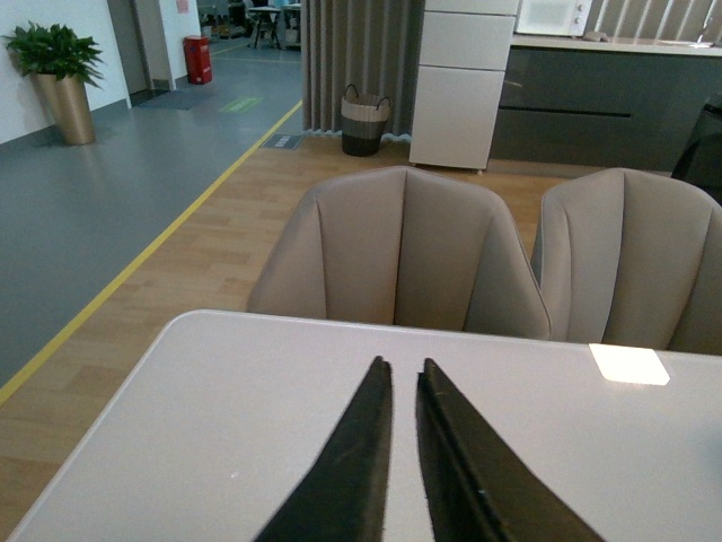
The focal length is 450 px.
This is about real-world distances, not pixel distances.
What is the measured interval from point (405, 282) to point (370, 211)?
0.14m

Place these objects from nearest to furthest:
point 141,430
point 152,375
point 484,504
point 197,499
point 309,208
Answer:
point 484,504
point 197,499
point 141,430
point 152,375
point 309,208

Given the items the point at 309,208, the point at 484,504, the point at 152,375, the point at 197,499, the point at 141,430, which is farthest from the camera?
the point at 309,208

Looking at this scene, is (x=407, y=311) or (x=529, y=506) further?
(x=407, y=311)

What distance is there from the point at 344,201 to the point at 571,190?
1.272 ft

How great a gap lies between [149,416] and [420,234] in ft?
1.55

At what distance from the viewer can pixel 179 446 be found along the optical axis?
502 millimetres

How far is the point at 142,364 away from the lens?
24.05 inches

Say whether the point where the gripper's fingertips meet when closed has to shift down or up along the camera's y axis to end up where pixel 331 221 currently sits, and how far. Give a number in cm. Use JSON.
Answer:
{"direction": "up", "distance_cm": 11.2}

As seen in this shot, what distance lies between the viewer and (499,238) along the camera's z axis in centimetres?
71.2

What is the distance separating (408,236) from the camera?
0.75 meters

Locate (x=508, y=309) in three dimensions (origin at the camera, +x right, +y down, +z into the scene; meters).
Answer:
(0.238, 0.052, 0.726)

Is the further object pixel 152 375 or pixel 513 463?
pixel 152 375

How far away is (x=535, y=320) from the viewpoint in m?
0.71

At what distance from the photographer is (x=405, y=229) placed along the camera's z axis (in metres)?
0.75

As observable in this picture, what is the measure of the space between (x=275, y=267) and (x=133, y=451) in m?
0.35

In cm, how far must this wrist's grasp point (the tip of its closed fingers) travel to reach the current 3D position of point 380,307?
69.9

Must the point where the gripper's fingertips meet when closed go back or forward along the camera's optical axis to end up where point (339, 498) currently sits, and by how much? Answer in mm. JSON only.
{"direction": "back", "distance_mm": 42}

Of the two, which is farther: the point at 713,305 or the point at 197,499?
the point at 713,305

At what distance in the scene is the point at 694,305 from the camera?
0.79 m

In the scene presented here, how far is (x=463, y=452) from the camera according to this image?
0.227 ft

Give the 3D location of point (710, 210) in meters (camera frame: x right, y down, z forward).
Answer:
(0.595, -0.114, 0.758)

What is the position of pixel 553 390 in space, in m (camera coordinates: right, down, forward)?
(0.255, 0.149, 0.593)

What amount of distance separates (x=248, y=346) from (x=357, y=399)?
1.929ft

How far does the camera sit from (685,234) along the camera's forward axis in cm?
75.5

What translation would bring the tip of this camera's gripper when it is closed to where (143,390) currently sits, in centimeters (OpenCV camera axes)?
(-28.6, 12.2, 47.0)

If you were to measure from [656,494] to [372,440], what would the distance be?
543mm
